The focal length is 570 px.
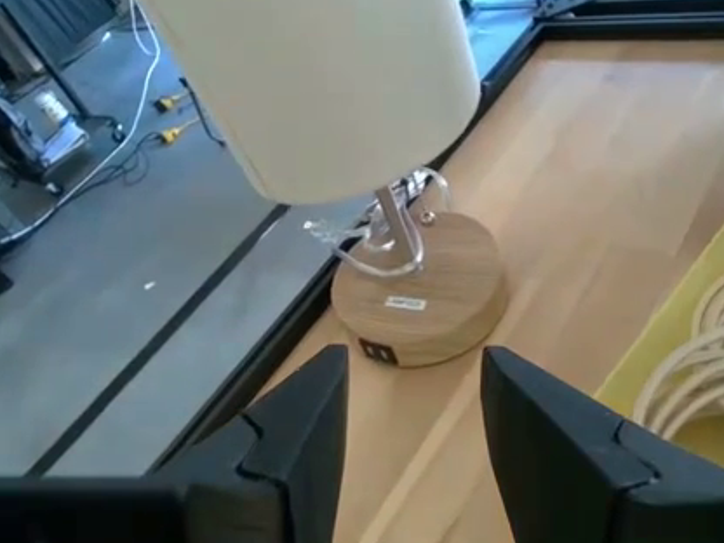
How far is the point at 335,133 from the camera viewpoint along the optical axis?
0.927 ft

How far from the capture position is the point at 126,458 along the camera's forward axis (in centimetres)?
158.6

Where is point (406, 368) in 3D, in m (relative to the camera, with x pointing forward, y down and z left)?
(0.429, 0.073, -0.034)

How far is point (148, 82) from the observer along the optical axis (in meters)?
3.698

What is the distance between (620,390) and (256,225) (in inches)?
77.42

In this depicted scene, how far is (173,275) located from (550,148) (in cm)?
182.0

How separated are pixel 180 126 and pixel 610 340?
304.8 centimetres

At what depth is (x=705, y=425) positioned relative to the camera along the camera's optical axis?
1.048ft

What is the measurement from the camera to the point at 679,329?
32.0cm

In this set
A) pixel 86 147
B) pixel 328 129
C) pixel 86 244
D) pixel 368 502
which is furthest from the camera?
pixel 86 147

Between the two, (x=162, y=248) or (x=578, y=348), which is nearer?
(x=578, y=348)

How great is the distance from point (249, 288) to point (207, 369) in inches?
13.11

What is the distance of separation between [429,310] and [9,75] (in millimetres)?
3551

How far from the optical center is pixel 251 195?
2.342 metres

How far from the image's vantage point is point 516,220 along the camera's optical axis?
1.640 ft

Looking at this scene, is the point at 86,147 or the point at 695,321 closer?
the point at 695,321

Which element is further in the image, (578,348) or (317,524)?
(578,348)

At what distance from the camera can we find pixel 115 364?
1876 mm

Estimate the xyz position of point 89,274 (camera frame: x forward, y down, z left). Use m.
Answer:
(2.324, 0.011, 1.130)

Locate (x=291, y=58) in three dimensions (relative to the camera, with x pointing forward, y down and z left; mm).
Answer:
(257, -98, 32)

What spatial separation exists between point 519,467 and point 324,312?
0.415 meters

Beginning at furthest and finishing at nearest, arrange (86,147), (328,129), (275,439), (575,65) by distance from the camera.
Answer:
(86,147) → (575,65) → (328,129) → (275,439)

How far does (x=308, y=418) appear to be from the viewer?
0.241 ft
